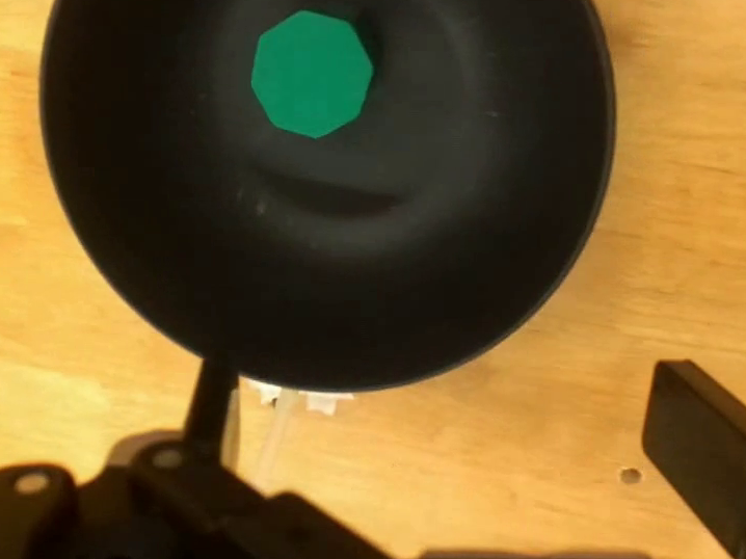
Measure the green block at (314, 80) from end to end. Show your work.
Physical span ≈ 3.7 cm
Opposite edges: (284, 20), (338, 127)
Span in the image = √((338 - 284)² + (127 - 20)²) = 120 px
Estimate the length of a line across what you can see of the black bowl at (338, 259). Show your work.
Physical span ≈ 17.1 cm
Opposite edges: (47, 153), (611, 153)
Span in the image = 611 - 47 = 564 px
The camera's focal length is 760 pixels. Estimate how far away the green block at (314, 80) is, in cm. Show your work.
Distance = focal length × physical span / span in the image = 760 × 3.7 / 120 = 23.4 cm
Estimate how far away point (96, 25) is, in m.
0.236
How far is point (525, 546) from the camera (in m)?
0.372
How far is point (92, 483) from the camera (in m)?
0.117
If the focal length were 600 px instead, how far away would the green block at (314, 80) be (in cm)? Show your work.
Distance = focal length × physical span / span in the image = 600 × 3.7 / 120 = 18.5 cm
